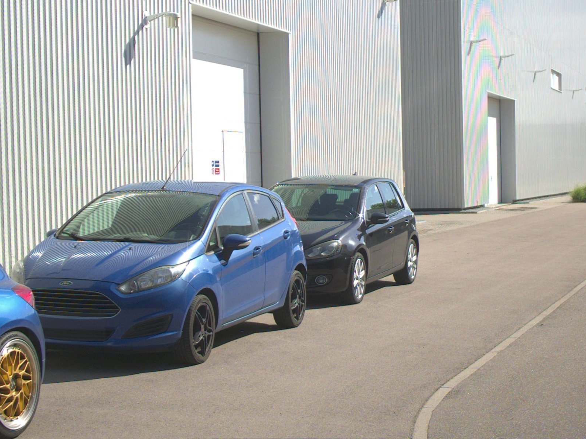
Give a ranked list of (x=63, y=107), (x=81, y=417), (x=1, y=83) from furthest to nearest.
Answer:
(x=63, y=107) > (x=1, y=83) > (x=81, y=417)

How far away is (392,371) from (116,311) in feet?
7.35

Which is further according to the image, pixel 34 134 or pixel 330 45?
pixel 330 45

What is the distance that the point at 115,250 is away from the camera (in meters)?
10.2

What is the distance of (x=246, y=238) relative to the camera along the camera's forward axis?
10.7 meters

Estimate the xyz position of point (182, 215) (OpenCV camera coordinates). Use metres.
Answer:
(-1.14, -0.04, 13.00)

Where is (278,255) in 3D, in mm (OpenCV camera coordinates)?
(-133, 338, 11732)

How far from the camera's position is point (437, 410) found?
27.7 feet

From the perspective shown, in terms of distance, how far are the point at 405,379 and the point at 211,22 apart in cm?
1503

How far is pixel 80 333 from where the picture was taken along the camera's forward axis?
9716 millimetres

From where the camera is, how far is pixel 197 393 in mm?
9032

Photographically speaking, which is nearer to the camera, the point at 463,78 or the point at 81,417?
the point at 81,417

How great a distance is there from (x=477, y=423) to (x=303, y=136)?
1885 centimetres

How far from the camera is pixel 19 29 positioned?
1616cm

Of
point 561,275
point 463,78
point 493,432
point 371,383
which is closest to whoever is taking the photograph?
point 493,432

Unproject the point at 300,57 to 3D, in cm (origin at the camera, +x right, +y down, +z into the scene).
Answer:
(15, -338, 2628)

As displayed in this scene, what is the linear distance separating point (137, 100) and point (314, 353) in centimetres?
923

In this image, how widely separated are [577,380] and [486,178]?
119 ft

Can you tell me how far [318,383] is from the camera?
30.9 feet

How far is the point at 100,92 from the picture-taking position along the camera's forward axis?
1820 cm

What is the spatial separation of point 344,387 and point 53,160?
342 inches

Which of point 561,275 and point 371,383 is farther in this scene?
point 561,275

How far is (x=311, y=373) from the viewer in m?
9.88
